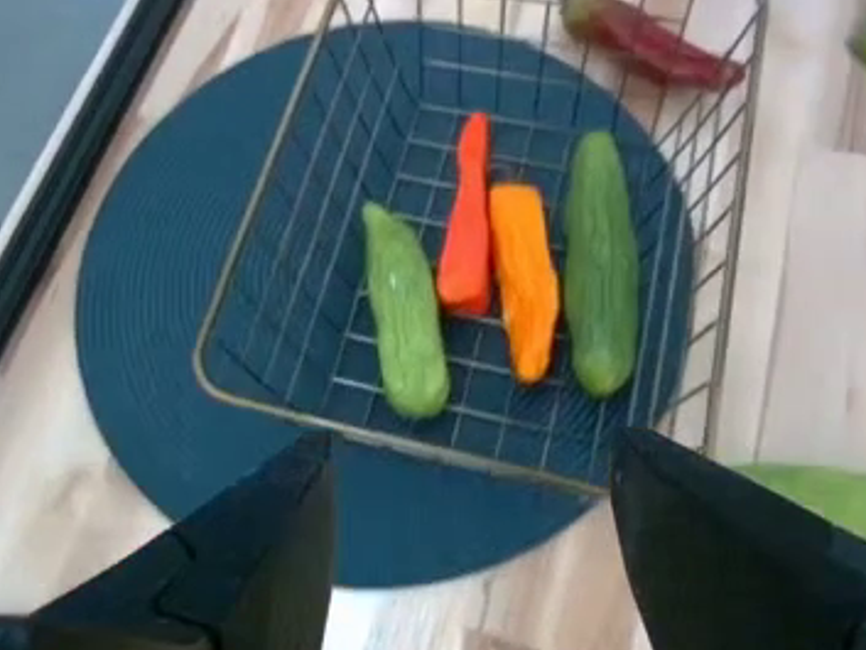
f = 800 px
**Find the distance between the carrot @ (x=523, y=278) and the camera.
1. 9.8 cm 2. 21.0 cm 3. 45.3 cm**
3

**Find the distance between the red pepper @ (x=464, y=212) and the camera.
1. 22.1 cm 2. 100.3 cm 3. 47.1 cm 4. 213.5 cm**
3

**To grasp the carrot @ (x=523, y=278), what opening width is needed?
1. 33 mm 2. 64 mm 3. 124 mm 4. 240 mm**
1

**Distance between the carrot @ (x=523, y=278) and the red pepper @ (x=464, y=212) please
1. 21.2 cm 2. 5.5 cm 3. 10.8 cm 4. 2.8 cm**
2

